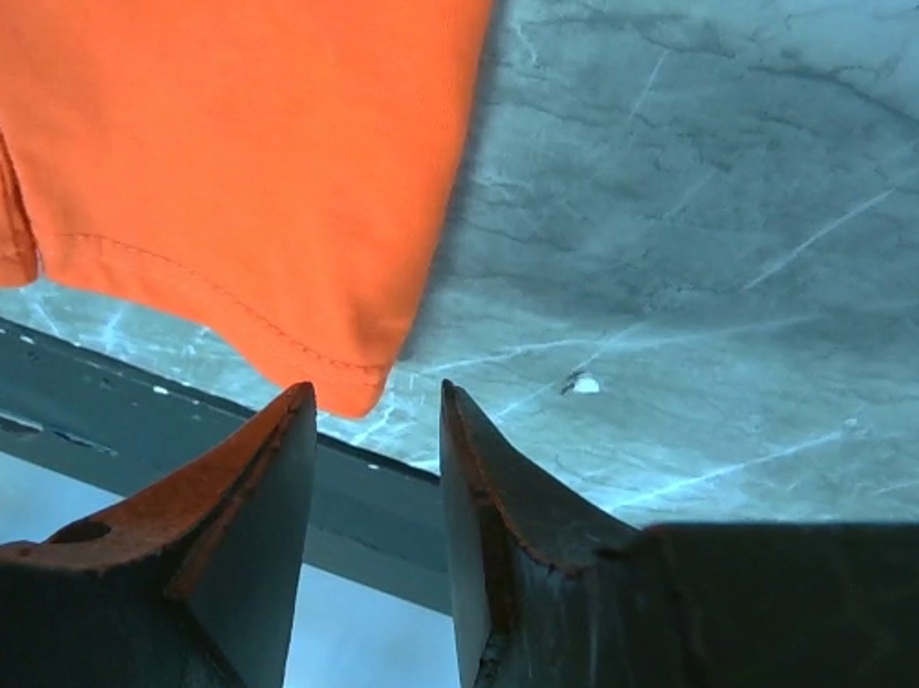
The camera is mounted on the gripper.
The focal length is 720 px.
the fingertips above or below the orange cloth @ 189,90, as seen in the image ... Below.
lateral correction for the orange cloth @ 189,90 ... Left 3.5 cm.
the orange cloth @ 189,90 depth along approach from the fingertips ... 3.7 cm.
